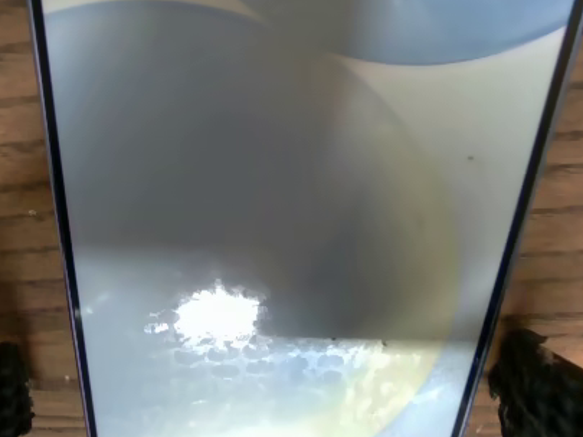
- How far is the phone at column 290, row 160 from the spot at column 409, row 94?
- About 20 millimeters.
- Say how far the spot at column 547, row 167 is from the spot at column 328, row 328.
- About 47 millimeters.
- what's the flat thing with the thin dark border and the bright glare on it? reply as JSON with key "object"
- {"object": "phone"}
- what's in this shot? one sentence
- A close-up of a phone-like device with a pale blue-grey and cream screen reflecting a bright light, lying on a brown wood-grain surface, with dark gripper tips at the lower left and right edges.
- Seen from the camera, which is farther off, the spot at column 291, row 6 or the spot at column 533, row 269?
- The spot at column 533, row 269.
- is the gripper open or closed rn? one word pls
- Open
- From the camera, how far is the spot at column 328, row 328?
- About 85 millimeters.
